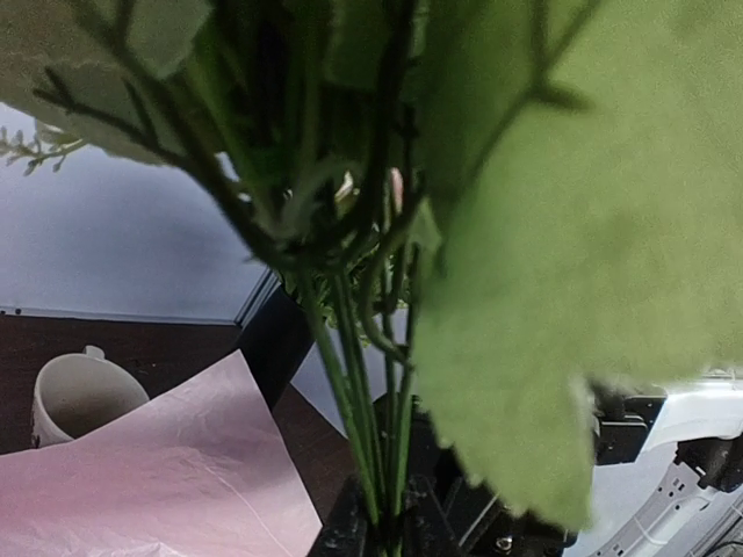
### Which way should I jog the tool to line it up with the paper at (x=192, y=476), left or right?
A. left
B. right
A. left

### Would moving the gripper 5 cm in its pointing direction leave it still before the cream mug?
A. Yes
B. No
A. Yes

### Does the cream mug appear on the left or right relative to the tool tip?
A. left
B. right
A. left

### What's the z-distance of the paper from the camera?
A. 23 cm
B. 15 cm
A. 23 cm

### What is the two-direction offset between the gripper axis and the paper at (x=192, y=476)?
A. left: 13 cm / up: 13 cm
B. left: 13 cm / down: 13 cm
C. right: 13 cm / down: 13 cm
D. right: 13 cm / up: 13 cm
B. left: 13 cm / down: 13 cm

